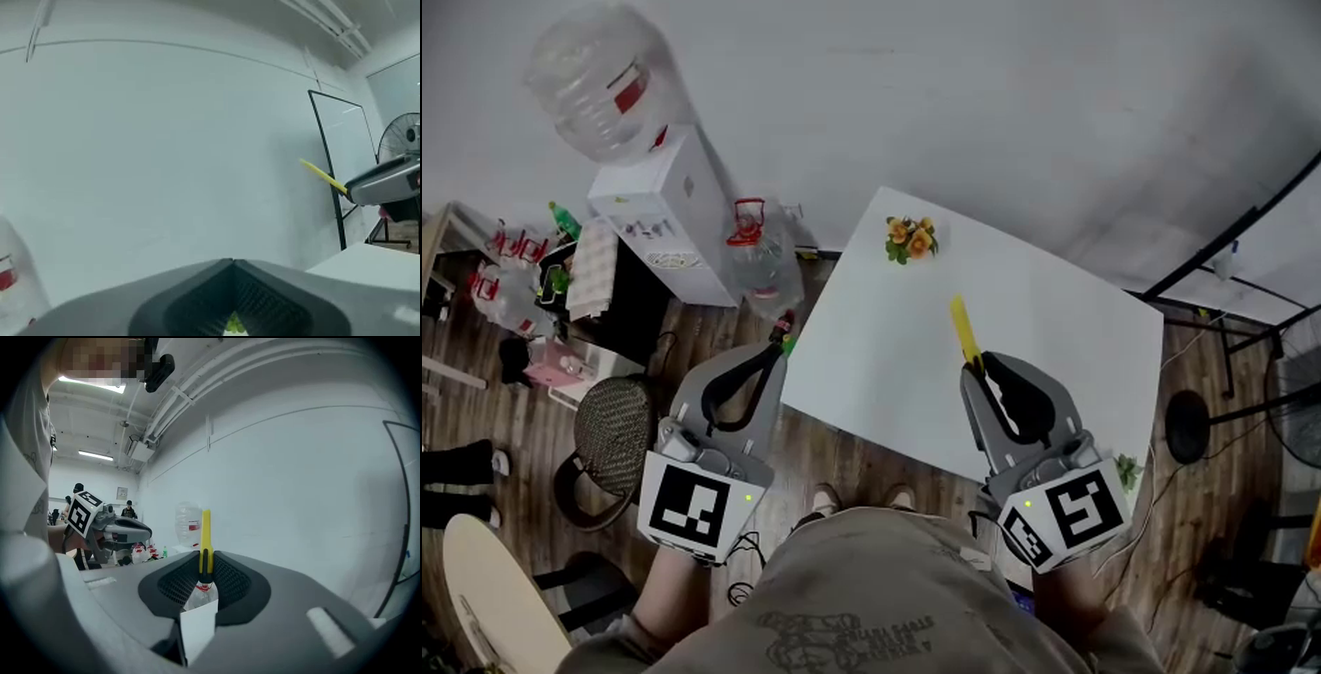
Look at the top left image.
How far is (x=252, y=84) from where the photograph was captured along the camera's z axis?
3.954 ft

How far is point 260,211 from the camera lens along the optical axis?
3.410 ft

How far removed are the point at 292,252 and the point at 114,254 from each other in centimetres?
107.2

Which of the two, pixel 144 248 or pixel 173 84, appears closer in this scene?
pixel 144 248

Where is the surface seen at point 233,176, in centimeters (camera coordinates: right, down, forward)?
(13.1, 4.4, 100.2)

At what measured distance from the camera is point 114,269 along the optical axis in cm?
67.3

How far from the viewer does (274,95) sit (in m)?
1.291

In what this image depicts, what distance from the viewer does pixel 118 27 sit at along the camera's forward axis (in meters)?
0.849

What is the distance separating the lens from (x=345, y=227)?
1447 mm

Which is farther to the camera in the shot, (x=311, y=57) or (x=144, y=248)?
(x=311, y=57)

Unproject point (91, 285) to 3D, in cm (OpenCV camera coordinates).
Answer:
(-50.4, 48.3, 61.6)

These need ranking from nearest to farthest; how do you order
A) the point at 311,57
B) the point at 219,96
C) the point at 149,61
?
the point at 149,61
the point at 219,96
the point at 311,57

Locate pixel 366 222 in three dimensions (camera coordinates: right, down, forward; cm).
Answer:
(195.0, 70.1, 173.2)

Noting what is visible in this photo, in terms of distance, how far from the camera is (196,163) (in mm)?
920

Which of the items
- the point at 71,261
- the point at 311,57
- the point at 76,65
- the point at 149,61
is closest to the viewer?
the point at 71,261

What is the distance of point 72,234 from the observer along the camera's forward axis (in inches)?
24.75

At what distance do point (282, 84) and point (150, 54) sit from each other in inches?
41.76

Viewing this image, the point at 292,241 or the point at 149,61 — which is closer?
the point at 149,61

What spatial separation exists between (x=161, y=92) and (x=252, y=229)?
2.983 ft

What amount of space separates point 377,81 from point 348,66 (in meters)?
0.567

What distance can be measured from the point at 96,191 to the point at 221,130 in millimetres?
702

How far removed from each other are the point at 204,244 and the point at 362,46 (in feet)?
10.903

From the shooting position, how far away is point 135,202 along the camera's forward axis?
76.7cm
